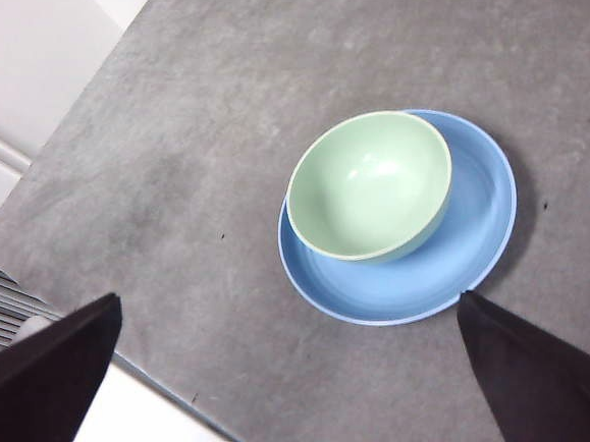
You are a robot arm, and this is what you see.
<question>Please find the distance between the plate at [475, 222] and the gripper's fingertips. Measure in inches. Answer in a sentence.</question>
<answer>It's 10.9 inches.</answer>
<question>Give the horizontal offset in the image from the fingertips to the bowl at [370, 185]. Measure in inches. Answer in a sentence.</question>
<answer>It's 2.9 inches to the right.</answer>
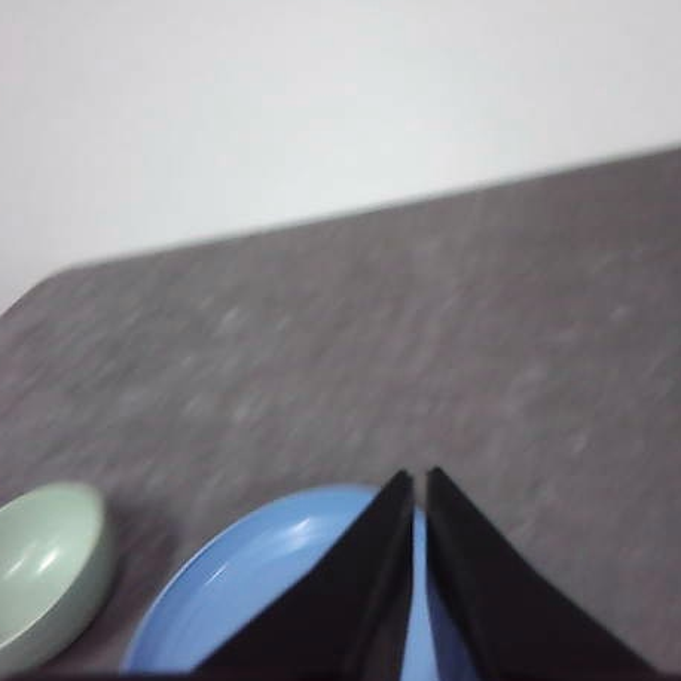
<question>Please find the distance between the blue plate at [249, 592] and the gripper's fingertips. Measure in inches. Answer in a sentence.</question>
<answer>It's 13.2 inches.</answer>
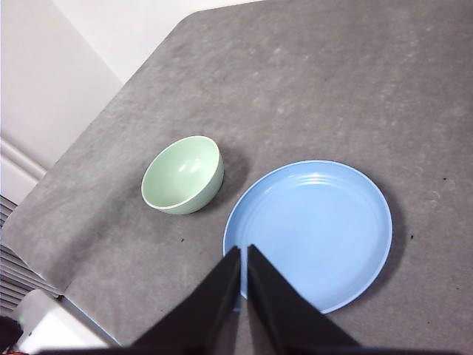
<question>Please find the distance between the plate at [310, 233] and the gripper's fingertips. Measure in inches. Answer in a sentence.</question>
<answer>It's 11.5 inches.</answer>
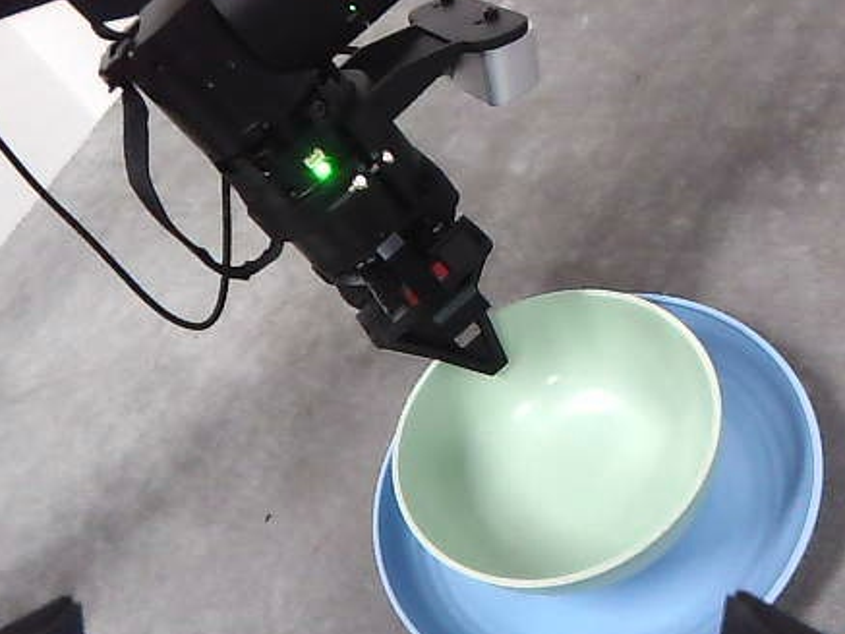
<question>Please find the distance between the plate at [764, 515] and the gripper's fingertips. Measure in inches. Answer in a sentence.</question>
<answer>It's 10.8 inches.</answer>
